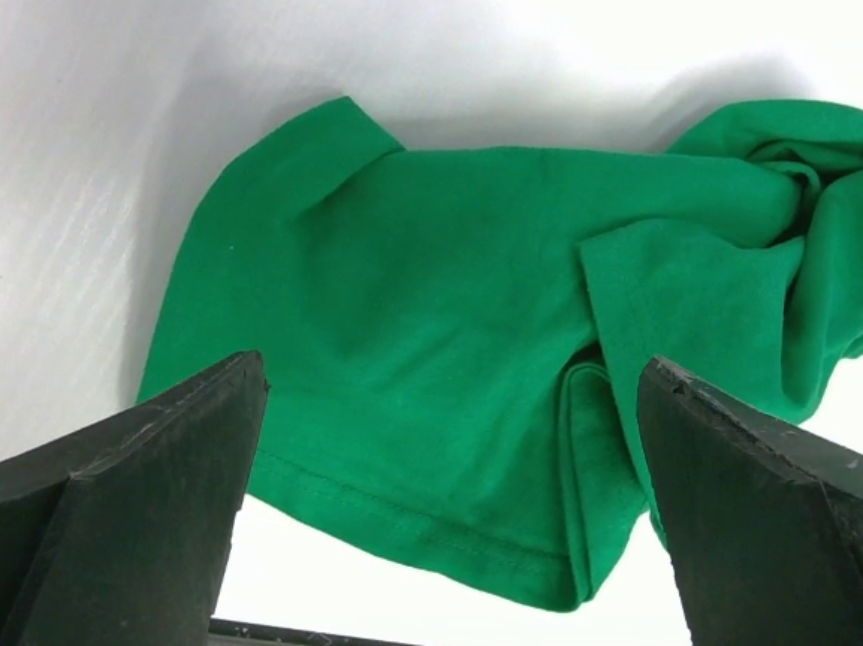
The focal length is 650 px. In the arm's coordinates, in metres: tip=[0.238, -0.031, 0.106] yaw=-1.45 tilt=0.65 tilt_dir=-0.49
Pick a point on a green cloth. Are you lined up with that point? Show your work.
Green cloth: pixel (458, 289)
Spot straight below the gripper: (376, 301)
Gap right in the image ≈ 0.024 m
Gap up in the image ≈ 0.002 m
Image right, in the arm's axes = (cos(yaw), sin(yaw)) = (cos(-1.45), sin(-1.45)) = (0.121, -0.993)
Image up, in the arm's axes = (-sin(yaw), cos(yaw)) = (0.993, 0.121)
Move = gap right · image right + gap up · image up = 0.024 · (0.121, -0.993) + 0.002 · (0.993, 0.121) = (0.005, -0.024) m
New position = tip + move = (0.238, -0.031) + (0.005, -0.024) = (0.243, -0.055) m
Length of the move = √(0.005² + (-0.024)²) = 0.025 m
Lined up (within 0.02 m)? 0.025 ≥ 0.02, so no
